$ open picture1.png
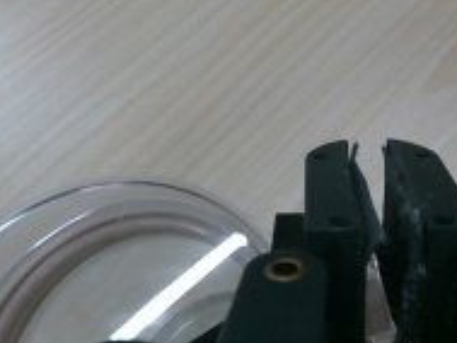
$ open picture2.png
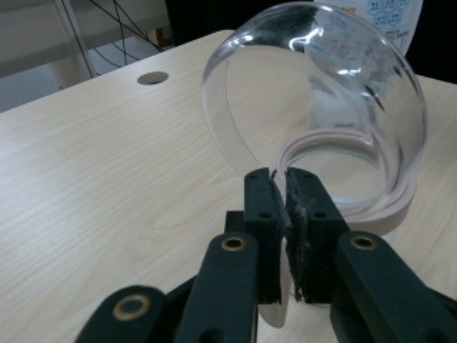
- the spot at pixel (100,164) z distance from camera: 13.4 inches
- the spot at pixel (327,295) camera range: 3.2 inches
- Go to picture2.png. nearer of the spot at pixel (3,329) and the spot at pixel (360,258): The spot at pixel (360,258)
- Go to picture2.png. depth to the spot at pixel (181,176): 12.3 inches
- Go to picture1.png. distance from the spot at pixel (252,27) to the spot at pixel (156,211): 4.1 inches
